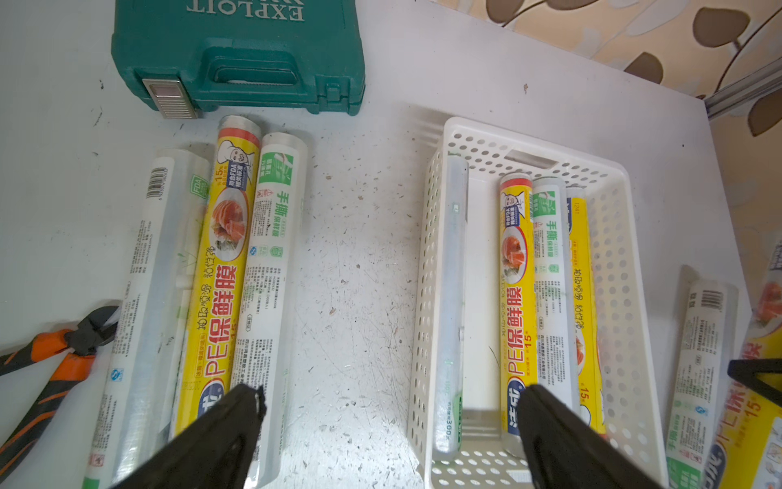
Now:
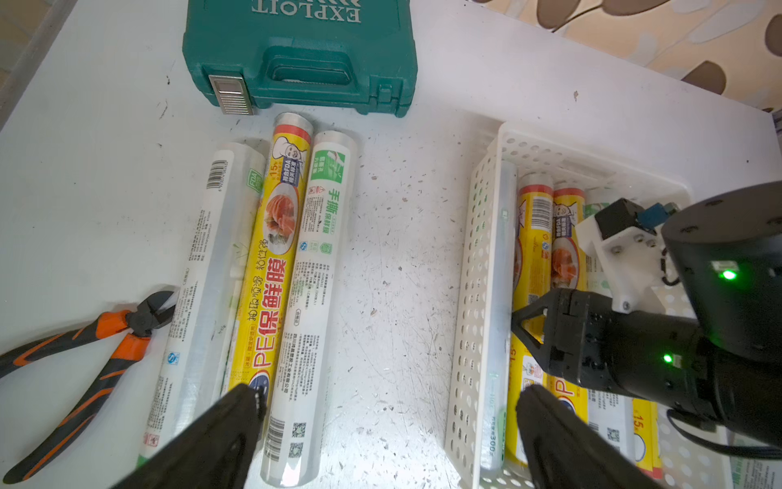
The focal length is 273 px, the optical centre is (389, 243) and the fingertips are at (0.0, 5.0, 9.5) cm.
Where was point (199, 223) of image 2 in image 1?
[139, 234]
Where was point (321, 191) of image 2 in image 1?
[270, 194]
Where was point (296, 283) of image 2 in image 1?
[247, 289]
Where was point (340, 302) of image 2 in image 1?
[298, 304]
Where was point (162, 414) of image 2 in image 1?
[107, 433]
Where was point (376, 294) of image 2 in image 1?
[334, 293]
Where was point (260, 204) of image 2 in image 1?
[206, 211]
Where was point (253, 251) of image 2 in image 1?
[200, 259]
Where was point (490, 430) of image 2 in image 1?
[446, 415]
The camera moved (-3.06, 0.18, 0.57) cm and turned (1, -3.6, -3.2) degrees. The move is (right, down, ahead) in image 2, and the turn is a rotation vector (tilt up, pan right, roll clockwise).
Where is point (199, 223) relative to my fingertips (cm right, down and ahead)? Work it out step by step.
Same point in image 1: (139, 234)
Lens distortion: small
With the camera's turn undone = (139, 234) rotated by (-1, 3.6, 3.2) degrees = (170, 226)
Parallax in x = 170 - 199 = -29 px
Pixels from centre = 170 - 389 = -219 px
Depth = (focal length * move right - pixels from centre * move ahead) / parallax = (273 * (-3.06) - (-219) * 0.57) / (-29) = (-835.38 - (-124.83)) / (-29) = -710.55 / (-29) = 24.5 cm
Right of the camera = (x - centre x) * depth / focal length = (199 - 389) * 24.5 / 273 = -17.1 cm
Down from the camera = (y - centre y) * depth / focal length = (223 - 243) * 24.5 / 273 = -1.8 cm
Offset = (right, down, depth) - fingertips = (-17.1, -1.8, 24.5) - (0.0, 5.0, 9.5) = (-17.1, -6.8, 15.0) cm
Would the fingertips close on that exact spot? no
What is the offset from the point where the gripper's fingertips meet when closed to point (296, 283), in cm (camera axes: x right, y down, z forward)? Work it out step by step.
Same point in image 1: (247, 289)
Lens distortion: small
With the camera's turn undone = (247, 289) rotated by (-1, 3.6, 3.2) degrees = (265, 285)
Parallax in x = 265 - 296 = -31 px
Pixels from centre = 265 - 389 = -124 px
Depth = (focal length * move right - pixels from centre * move ahead) / parallax = (273 * (-3.06) - (-124) * 0.57) / (-31) = (-835.38 - (-70.68)) / (-31) = -764.7 / (-31) = 24.7 cm
Right of the camera ~ -8.4 cm
Down from the camera ~ 3.4 cm
Offset = (right, down, depth) - fingertips = (-8.4, 3.4, 24.7) - (0.0, 5.0, 9.5) = (-8.4, -1.6, 15.2) cm
Would the fingertips close on that exact spot? no
